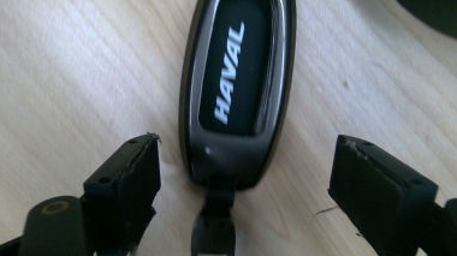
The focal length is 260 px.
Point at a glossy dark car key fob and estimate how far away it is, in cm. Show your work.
Location: (241, 40)
Endpoints: (180, 131), (274, 144)
Apparent size = √((274 - 180)² + (144 - 131)²) = 95 px
Physical size ≈ 3.6 cm
Distance = focal length × physical size / apparent size = 260 × 3.6 / 95 = 9.9 cm
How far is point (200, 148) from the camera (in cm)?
9.8
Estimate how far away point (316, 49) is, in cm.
11.0
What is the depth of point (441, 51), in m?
0.111
